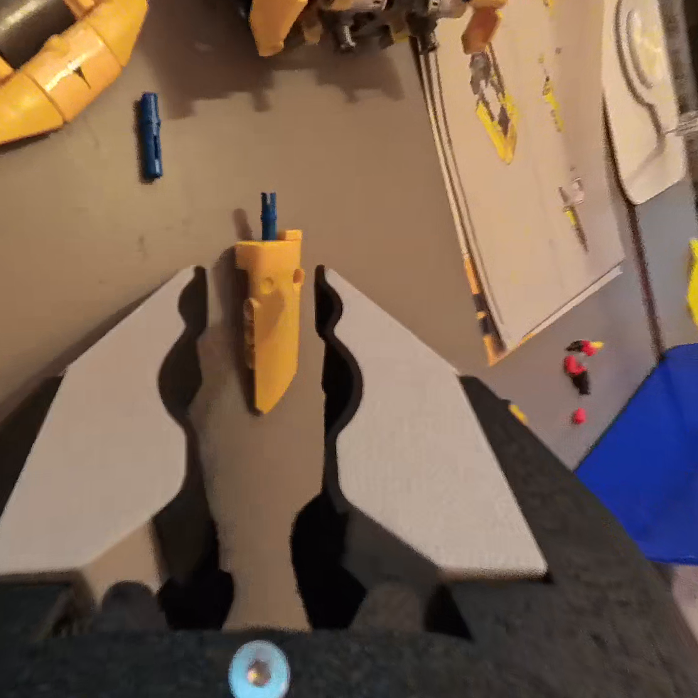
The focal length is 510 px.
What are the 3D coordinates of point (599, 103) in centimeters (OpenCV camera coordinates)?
(16.4, -16.8, 36.8)

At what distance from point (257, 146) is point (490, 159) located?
152 mm

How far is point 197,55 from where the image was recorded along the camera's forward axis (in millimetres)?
151

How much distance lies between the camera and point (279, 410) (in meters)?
0.171

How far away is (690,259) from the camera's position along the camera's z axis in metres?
0.520

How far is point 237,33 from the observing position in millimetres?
162

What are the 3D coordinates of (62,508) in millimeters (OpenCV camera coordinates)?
(-40, 22, 65)

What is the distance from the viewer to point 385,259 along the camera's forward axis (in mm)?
214

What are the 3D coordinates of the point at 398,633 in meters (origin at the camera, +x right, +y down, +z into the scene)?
(0.005, 0.031, 0.059)

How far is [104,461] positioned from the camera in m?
0.073

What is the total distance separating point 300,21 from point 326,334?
0.358 ft

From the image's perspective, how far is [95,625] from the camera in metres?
0.061

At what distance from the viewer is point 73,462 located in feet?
0.236

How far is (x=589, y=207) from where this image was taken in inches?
14.27

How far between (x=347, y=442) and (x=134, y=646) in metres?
0.041
